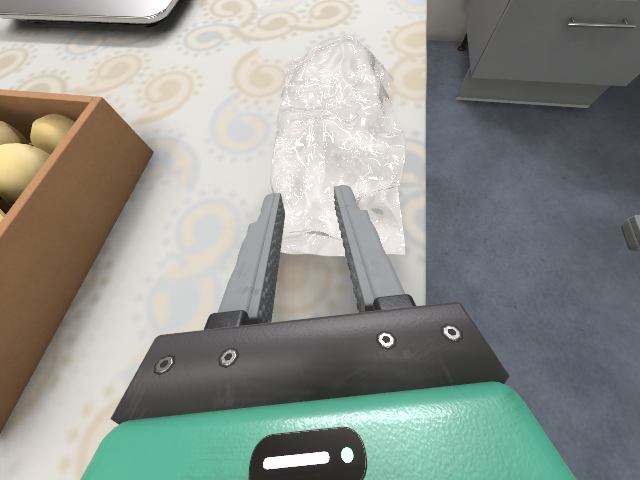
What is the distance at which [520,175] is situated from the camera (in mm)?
1035

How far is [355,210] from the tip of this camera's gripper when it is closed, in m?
0.05

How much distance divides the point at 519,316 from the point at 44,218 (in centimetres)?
110.5

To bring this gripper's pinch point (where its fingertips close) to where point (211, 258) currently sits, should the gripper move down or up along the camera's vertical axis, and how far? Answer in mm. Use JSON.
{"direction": "down", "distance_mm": 39}

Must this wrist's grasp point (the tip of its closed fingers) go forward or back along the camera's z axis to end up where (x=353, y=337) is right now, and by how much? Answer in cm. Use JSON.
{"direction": "back", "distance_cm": 10.8}

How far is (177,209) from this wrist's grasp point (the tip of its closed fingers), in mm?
99

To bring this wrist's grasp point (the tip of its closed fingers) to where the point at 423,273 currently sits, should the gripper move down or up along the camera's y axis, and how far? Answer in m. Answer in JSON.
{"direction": "down", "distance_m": 0.048}

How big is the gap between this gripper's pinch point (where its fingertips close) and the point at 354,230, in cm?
6.2

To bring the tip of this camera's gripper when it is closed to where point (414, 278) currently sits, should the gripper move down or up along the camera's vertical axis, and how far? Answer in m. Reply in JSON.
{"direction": "down", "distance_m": 0.051}

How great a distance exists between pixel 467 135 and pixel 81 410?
1.42 m

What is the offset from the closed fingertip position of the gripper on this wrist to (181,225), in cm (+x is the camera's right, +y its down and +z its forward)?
(-9.2, 1.6, 0.9)

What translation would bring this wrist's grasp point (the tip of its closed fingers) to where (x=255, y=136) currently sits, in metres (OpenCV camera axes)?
(-0.046, -0.060, 0.039)

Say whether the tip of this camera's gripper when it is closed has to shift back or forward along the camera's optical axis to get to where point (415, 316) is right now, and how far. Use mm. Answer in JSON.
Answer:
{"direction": "back", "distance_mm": 105}

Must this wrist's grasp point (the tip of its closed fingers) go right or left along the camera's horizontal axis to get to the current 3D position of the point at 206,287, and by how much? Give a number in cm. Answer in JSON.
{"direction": "left", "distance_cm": 6.5}

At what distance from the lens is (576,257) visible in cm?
88.7

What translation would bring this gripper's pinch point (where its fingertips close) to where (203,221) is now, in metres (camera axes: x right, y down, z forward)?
(-0.076, 0.013, 0.009)

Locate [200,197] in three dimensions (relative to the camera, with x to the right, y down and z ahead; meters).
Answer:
(-0.090, -0.032, 0.183)

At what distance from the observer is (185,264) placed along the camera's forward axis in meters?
0.16

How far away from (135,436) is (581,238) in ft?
4.38

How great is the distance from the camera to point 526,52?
3.119ft
